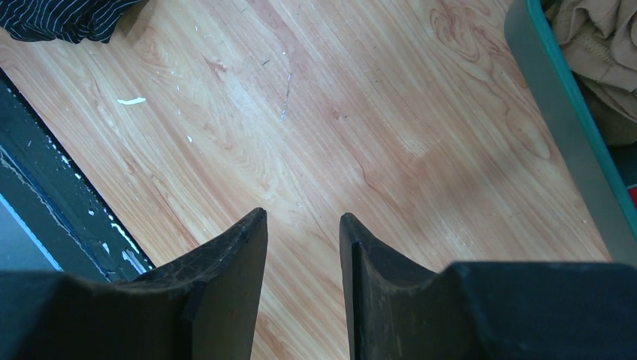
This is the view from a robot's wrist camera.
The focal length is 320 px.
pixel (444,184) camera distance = 24.7cm.
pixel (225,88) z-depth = 27.9cm.
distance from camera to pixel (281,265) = 30.6cm.
